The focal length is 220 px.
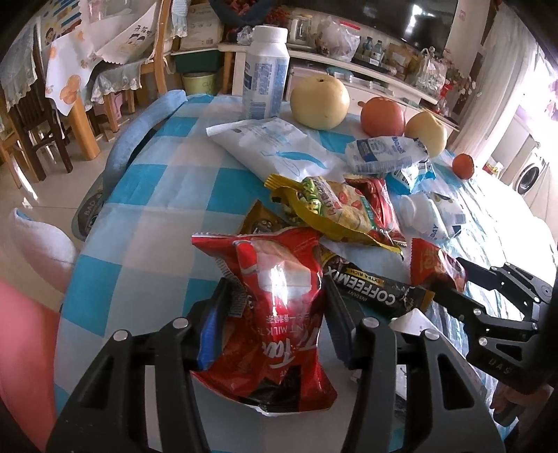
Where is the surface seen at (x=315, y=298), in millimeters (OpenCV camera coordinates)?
(19, 34, 99)

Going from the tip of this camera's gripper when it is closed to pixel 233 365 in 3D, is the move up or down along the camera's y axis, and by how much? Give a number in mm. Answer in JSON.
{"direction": "down", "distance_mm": 28}

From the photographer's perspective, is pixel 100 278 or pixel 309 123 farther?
pixel 309 123

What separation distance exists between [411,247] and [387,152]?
101 mm

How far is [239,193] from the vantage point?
0.587 ft

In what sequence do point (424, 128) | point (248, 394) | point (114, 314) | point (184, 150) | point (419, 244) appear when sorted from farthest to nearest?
point (424, 128)
point (184, 150)
point (419, 244)
point (114, 314)
point (248, 394)

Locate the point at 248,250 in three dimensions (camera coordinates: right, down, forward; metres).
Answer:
(-0.013, 0.011, 0.099)

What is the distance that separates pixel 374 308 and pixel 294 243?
75mm

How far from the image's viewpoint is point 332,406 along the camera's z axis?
91 millimetres

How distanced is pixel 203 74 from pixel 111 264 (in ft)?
4.375

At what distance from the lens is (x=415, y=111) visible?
3.470 ft

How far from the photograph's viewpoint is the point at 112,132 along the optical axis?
96.0 centimetres

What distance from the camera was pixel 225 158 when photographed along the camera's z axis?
20.5 cm

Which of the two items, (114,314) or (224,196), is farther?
(224,196)

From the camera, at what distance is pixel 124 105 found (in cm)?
107.5

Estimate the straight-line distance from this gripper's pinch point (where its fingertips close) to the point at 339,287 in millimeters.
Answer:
42

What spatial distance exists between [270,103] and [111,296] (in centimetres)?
26.2

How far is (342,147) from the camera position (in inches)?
9.91

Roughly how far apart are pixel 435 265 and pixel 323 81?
246 millimetres

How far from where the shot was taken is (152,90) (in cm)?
116.1

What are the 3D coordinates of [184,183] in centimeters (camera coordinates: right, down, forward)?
(-8.3, -4.0, 17.9)

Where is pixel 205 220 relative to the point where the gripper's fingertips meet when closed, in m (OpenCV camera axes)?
(-0.054, -0.040, 0.028)

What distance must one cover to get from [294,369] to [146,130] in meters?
0.297

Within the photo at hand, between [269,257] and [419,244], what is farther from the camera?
[419,244]

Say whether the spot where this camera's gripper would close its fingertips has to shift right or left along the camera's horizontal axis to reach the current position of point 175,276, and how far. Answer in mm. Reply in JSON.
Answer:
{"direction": "left", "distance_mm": 67}

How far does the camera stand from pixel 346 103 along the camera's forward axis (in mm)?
237

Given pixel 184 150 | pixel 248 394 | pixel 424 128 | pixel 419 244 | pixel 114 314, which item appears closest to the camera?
pixel 248 394
